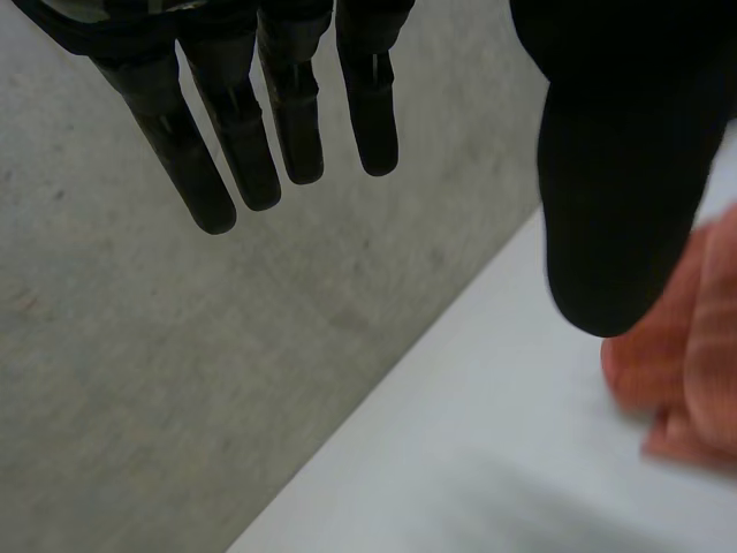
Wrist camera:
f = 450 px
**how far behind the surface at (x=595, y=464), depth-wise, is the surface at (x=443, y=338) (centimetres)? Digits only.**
36.3

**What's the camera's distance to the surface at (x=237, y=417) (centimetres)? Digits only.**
62.3

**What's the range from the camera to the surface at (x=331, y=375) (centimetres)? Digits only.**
67.0

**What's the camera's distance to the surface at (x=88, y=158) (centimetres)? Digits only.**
59.5

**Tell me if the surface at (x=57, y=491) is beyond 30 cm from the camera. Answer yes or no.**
Yes

